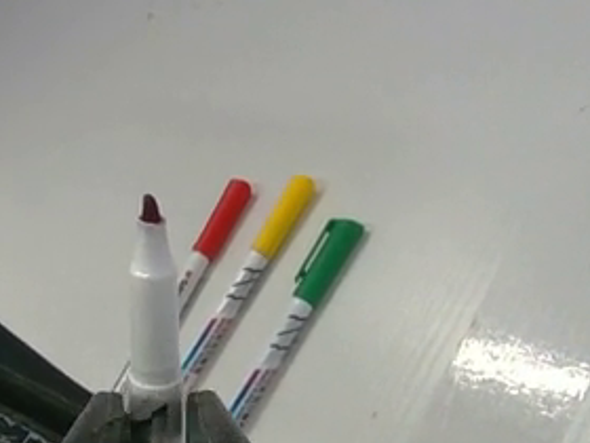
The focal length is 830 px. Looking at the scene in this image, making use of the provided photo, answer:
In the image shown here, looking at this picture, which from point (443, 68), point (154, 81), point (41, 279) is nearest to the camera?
point (443, 68)

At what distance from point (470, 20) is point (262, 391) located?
19.7 cm

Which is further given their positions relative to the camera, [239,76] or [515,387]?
[239,76]

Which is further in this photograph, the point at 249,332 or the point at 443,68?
the point at 443,68

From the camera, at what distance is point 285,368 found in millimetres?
348

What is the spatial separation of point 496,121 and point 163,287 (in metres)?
0.256

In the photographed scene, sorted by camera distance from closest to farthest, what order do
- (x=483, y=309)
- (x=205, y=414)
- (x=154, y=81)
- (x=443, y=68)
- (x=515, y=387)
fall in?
(x=205, y=414)
(x=515, y=387)
(x=483, y=309)
(x=443, y=68)
(x=154, y=81)

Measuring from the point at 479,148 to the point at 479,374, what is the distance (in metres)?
0.103

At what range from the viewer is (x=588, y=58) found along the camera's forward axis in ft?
1.195

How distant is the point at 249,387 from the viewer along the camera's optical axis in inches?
13.50

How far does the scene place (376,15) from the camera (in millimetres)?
444

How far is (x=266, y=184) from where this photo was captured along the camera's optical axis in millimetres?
414

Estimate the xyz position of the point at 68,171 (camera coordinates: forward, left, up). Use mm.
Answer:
(505, 140, 31)

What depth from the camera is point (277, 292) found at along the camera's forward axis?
37.2cm

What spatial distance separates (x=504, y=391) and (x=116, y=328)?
19.6 cm

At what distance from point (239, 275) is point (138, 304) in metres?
0.236

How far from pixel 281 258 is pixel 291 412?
0.078 meters

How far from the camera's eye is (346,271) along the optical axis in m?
0.361

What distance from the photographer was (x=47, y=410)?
0.506 feet

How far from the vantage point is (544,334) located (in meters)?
0.305

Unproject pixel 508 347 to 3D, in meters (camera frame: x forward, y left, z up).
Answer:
(0.308, -0.075, -0.045)

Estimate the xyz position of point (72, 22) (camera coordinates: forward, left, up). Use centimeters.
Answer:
(60.5, 16.2, 14.5)

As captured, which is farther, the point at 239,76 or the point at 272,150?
the point at 239,76
